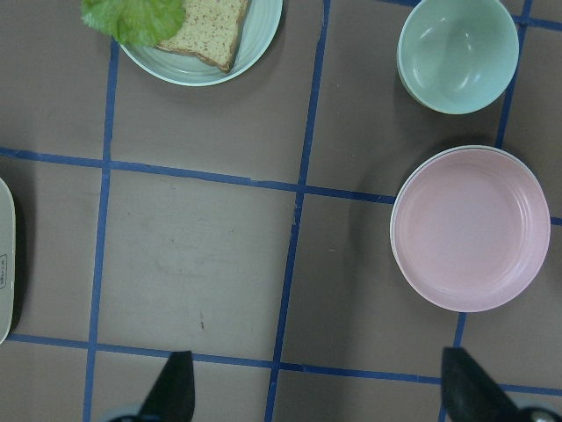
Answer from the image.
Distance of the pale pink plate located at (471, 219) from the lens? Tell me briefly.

Its depth is about 52.7 cm.

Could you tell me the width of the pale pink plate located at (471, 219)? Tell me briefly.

About 19.9 cm, judging by the image.

